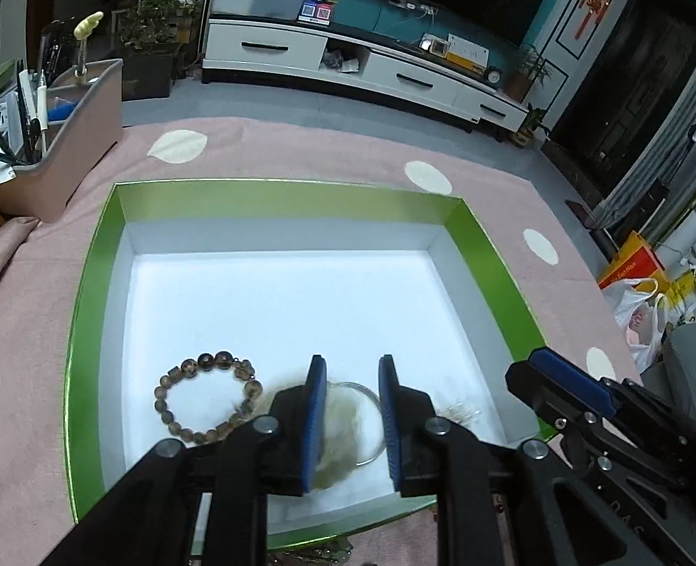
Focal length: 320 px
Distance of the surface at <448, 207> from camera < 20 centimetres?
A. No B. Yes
A
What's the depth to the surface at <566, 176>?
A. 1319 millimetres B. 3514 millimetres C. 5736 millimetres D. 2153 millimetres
D
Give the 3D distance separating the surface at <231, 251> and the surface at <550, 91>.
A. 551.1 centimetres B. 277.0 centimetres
B
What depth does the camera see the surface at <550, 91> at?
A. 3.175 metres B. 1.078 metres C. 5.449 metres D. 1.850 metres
D
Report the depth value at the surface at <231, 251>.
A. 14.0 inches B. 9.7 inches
B
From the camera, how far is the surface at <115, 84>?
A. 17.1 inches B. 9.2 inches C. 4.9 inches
B
